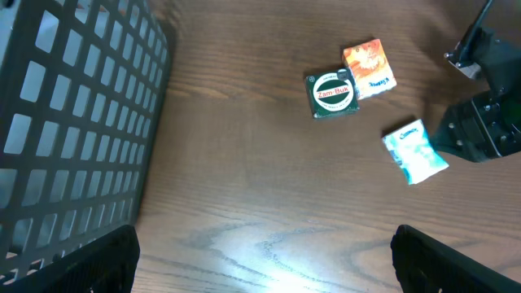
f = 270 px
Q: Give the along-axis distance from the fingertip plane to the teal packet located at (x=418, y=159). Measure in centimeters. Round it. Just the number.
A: 24
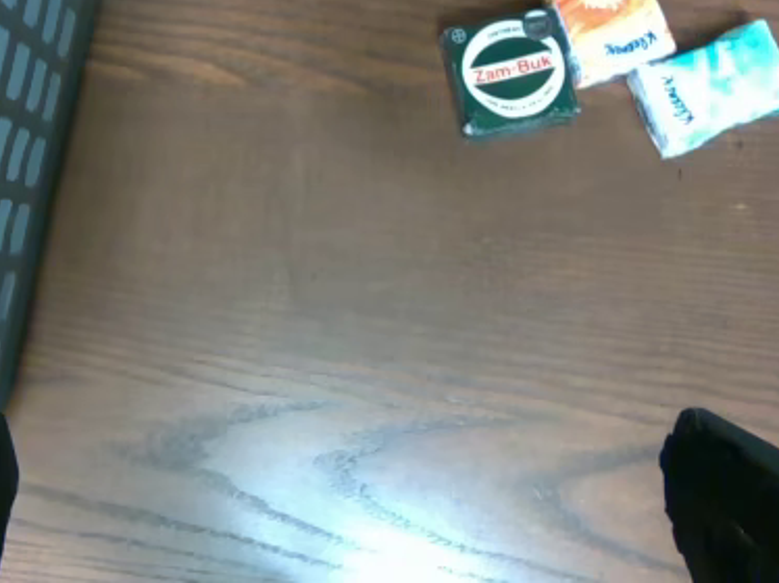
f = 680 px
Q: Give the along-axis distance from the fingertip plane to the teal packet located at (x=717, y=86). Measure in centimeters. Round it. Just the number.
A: 28
